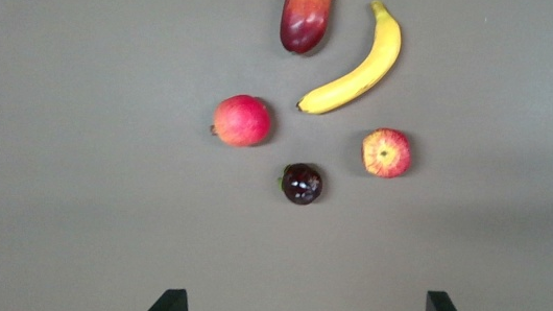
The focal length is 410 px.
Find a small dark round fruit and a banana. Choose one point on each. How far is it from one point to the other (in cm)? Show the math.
Small dark round fruit: pixel (302, 181), depth: about 57.5 cm
Banana: pixel (334, 94), depth: about 57.0 cm
Difference in the image plane: about 13.0 cm
Depth difference = 57.5 - 57.0 = 0.5 cm
Distance = sqrt(difference in the image plane^2 + depth difference^2) = sqrt(13.0^2 + 0.5^2) = 13.0 cm
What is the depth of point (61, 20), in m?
0.652
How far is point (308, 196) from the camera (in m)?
0.579
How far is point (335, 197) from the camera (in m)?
0.622
